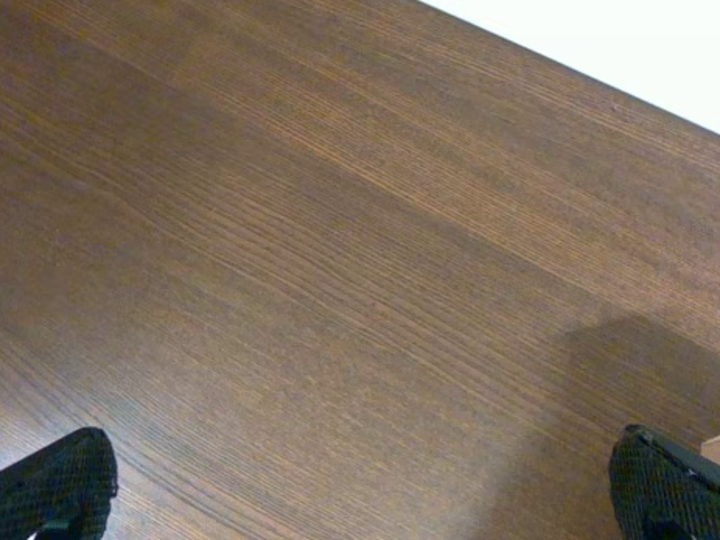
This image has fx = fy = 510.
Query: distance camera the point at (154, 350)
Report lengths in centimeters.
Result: 37.9
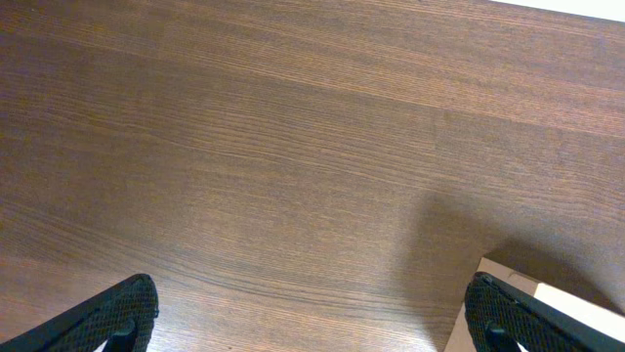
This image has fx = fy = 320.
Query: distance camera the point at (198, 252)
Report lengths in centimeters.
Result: 39.4
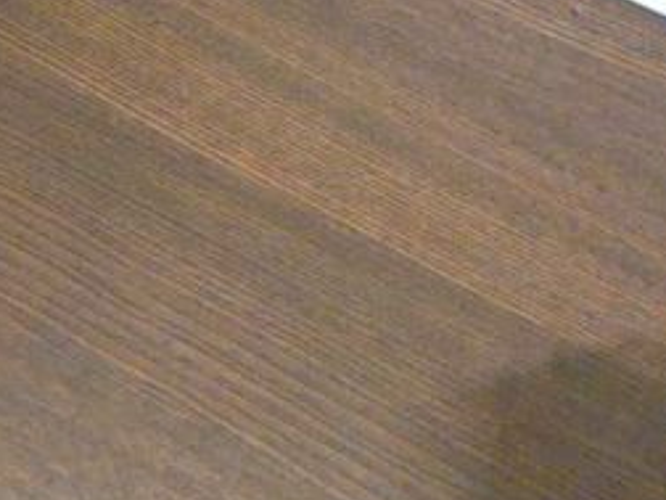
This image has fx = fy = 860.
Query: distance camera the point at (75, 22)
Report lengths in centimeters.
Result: 38.3
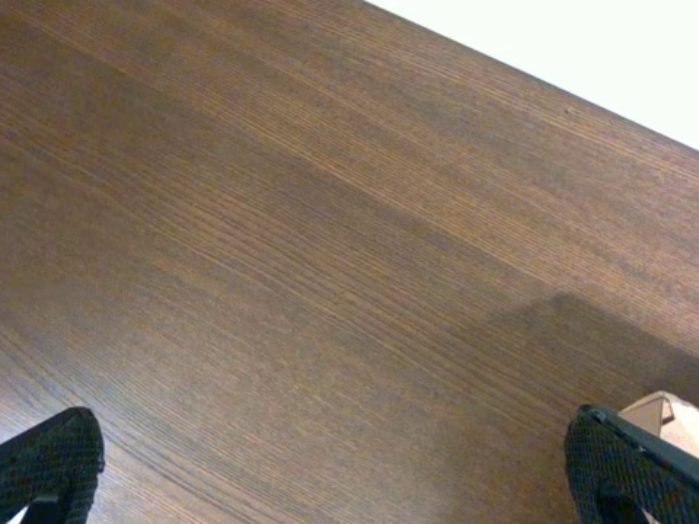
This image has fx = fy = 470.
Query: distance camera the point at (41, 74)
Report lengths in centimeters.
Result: 40.6
